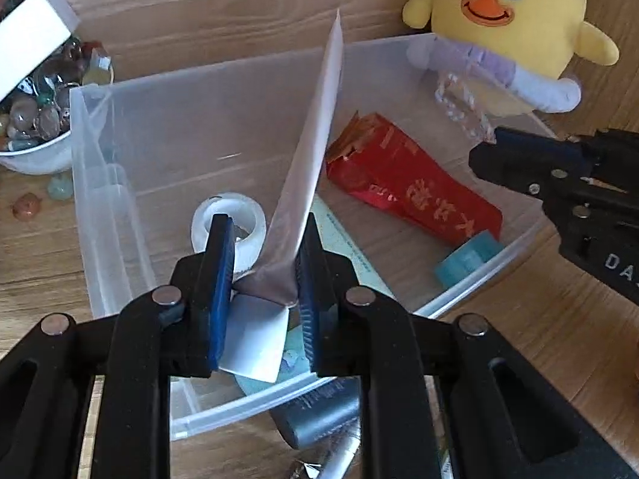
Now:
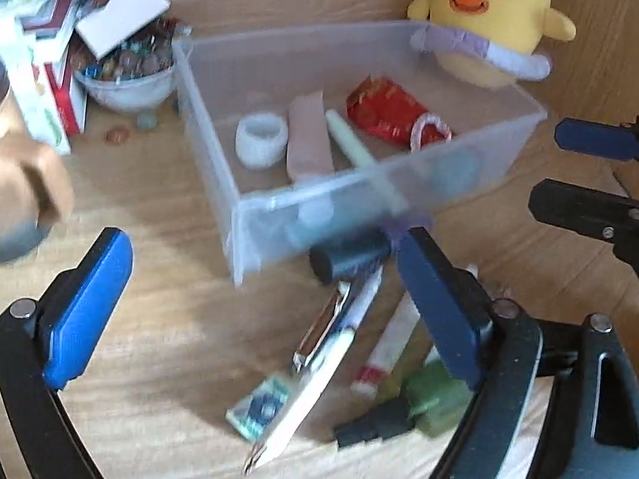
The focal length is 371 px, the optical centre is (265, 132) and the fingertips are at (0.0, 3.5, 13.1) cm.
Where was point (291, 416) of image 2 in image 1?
out of view
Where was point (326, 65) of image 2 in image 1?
[297, 103]
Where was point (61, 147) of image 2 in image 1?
out of view
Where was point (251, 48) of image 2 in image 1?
[188, 92]
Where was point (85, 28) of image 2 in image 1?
out of view
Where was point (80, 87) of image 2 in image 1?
out of view
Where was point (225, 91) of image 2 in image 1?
[158, 150]
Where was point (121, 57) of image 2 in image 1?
[11, 111]
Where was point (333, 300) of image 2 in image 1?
out of view
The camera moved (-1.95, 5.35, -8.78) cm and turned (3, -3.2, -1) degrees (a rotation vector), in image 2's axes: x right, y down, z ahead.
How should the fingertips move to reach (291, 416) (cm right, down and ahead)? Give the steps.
In image 1: out of view, so can't triangulate
Depth by eye ≈ 12.3 cm
Right of the camera ≈ 1.1 cm
Down from the camera ≈ 12.0 cm
From the fingertips = (right, down, depth) - fingertips = (1.1, 12.0, 12.3) - (0.0, 3.5, 13.1) = (1.1, 8.5, -0.8) cm
Would the fingertips close on that exact spot? no
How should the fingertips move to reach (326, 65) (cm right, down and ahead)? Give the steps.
In image 1: (297, 103)
Lens distortion: small
Without the rotation = (297, 103) rotated by (-3, 3.2, 1) degrees = (318, 123)
Parallax in y = 123 - 65 = 58 px
Pixels from centre = 123 - 132 = -9 px
Depth = (focal length × move down - pixels from centre × move ahead) / parallax = (371 × 5.35 - (-9) × (-8.78)) / 58 = (1984.85 - 79.02) / 58 = 1905.83 / 58 = 32.9 cm
Right of the camera = (x - centre x) × depth / focal length = (326 - 265) × 32.9 / 371 = 5.4 cm
Down from the camera = (y - centre y) × depth / focal length = (65 - 132) × 32.9 / 371 = -5.9 cm
From the fingertips = (right, down, depth) - fingertips = (5.4, -5.9, 32.9) - (0.0, 3.5, 13.1) = (5.4, -9.4, 19.8) cm
Would the fingertips close on that exact spot? no
